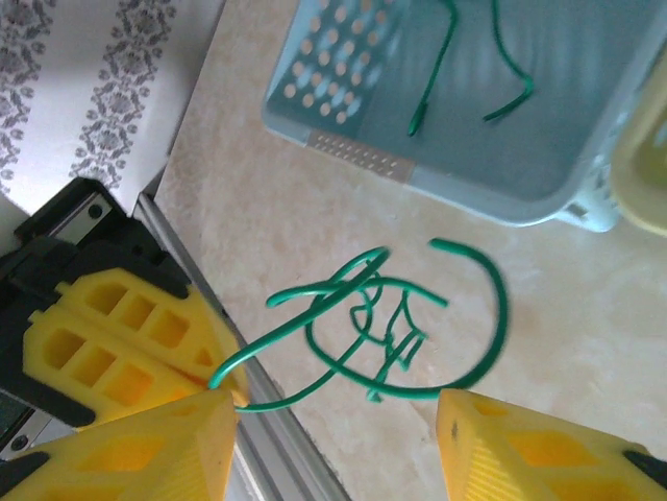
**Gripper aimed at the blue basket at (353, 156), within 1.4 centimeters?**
Nope.

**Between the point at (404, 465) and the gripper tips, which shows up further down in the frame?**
The point at (404, 465).

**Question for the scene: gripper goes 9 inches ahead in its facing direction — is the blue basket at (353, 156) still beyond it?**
Nope.

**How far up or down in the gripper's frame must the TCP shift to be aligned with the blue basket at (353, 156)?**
Up by 2.9 centimeters.

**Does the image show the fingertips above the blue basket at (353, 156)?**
Nope.

